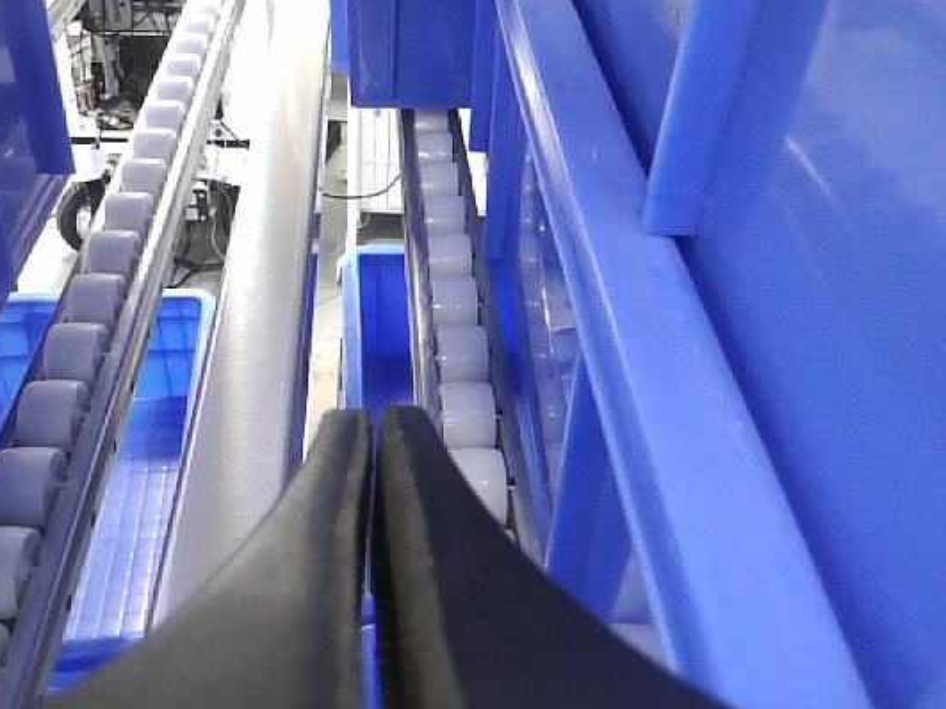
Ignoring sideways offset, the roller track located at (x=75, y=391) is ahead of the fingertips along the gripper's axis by 21.9 centimeters.
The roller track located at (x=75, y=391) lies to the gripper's left.
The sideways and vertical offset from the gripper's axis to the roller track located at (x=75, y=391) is 12.1 centimeters to the left and 11.3 centimeters down.
